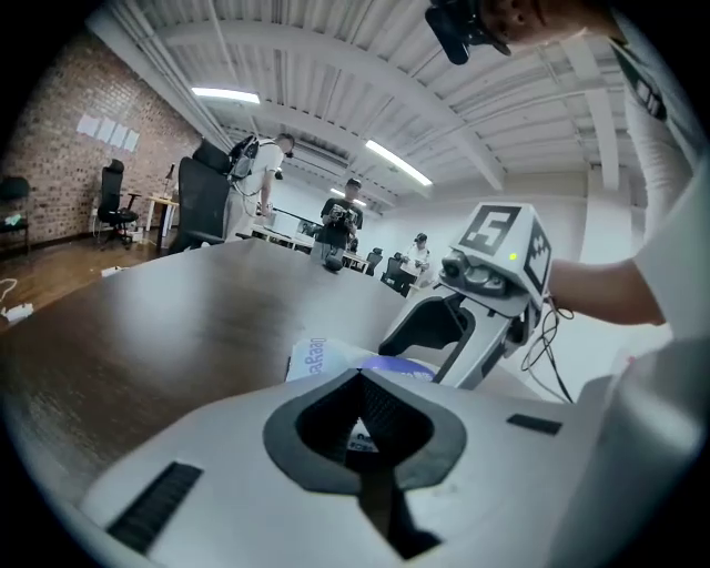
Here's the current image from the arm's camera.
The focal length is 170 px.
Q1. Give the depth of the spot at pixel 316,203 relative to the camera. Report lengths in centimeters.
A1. 512.9 centimeters

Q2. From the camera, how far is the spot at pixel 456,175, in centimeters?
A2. 258.2 centimeters

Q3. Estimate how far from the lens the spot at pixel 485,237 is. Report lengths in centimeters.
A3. 12.4 centimeters

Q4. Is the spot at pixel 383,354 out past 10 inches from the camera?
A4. no

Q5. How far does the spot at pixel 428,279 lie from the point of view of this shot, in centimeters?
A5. 311.4 centimeters

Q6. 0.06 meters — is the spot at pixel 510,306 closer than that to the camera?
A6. no

